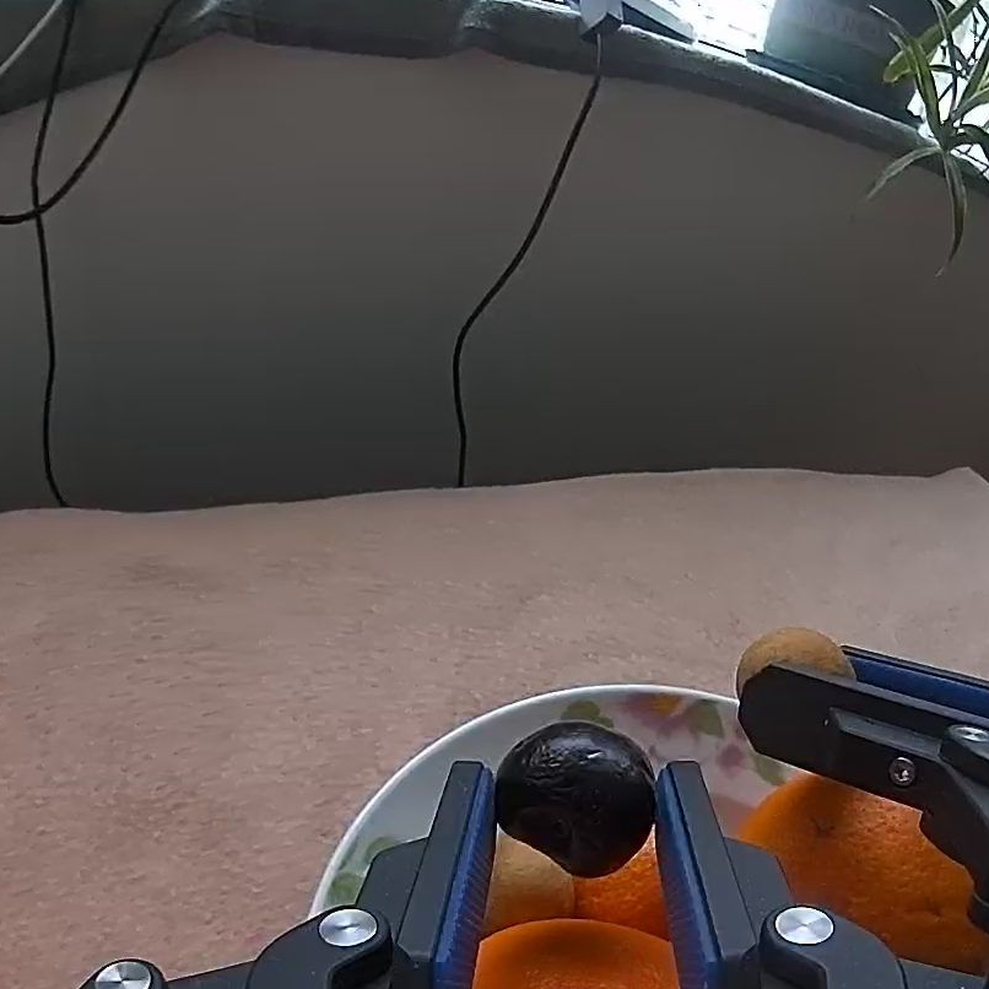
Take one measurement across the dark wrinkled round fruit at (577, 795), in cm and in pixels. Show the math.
Actual size ~ 2.4 cm
Opposite edges: (541, 853), (617, 733)
Apparent size = sqrt((617 - 541)**2 + (853 - 733)**2) = 142 px
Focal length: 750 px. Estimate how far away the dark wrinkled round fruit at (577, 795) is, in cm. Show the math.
Distance = focal length * actual size / apparent size = 750 * 2.4 / 142 = 12.7 cm
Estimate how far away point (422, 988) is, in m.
0.072
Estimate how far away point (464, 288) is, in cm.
37.7
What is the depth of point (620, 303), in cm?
42.3
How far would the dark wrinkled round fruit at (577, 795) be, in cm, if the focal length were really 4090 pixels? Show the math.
Distance = focal length * actual size / apparent size = 4090 * 2.4 / 142 = 69.1 cm
